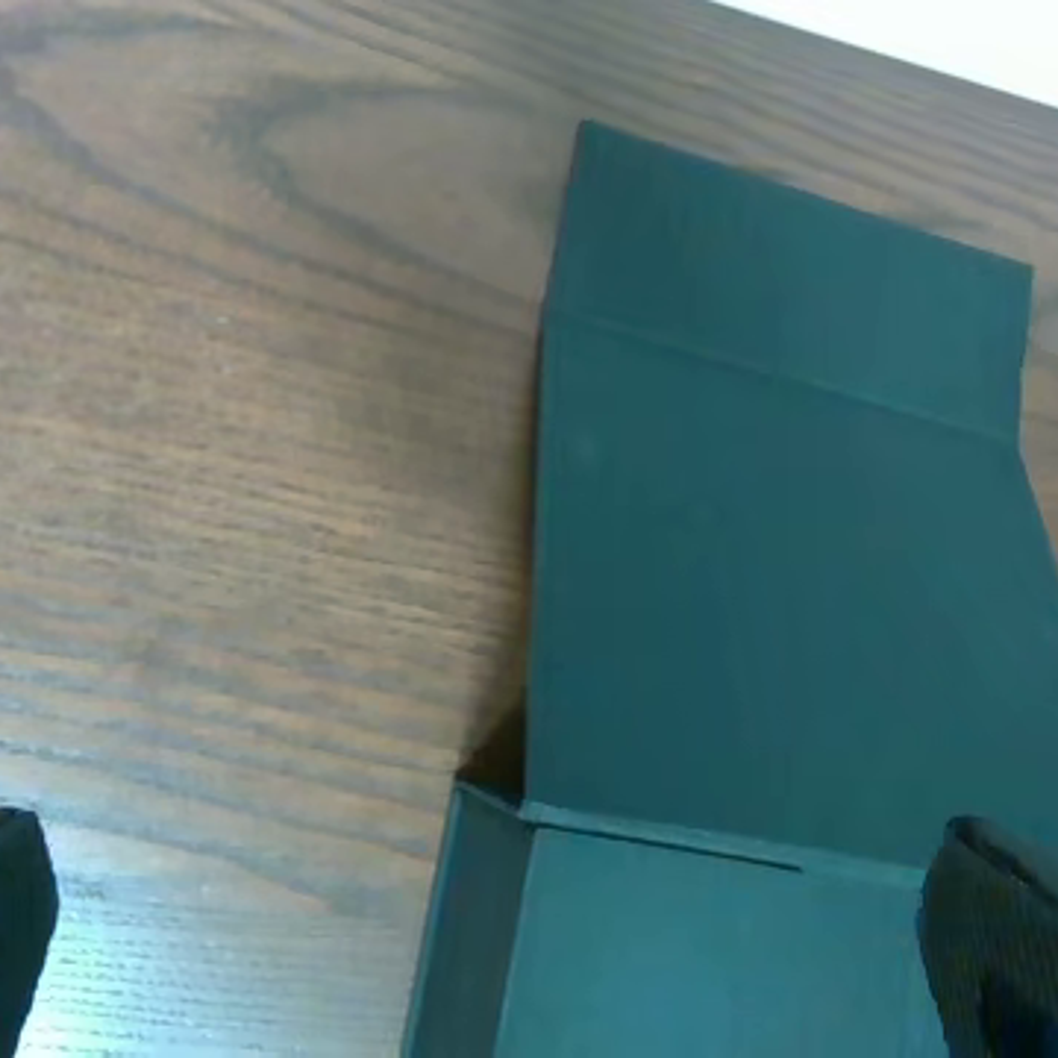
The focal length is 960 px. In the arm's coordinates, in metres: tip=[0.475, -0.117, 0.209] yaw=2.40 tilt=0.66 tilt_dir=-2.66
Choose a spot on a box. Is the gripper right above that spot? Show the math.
Box: at (809, 689)
Where the gripper would land: (301, 742)
Gap right in the image: about 0.142 m
Gap up in the image: about 0.018 m
Image right, in the arm's axes = (cos(yaw), sin(yaw)) = (cos(2.40), sin(2.40)) = (-0.737, 0.675)
Image up, in the arm's axes = (-sin(yaw), cos(yaw)) = (-0.675, -0.737)
Move = gap right * image right + gap up * image up = 0.142 * (-0.737, 0.675) + 0.018 * (-0.675, -0.737) = (-0.117, 0.083) m
Goal = tip + move = (0.475, -0.117) + (-0.117, 0.083) = (0.358, -0.034) m
Distance to move = sqrt((-0.117)^2 + 0.083^2) = 0.143 m
Lined up (within 0.02 m)? 0.143 >= 0.02, so no
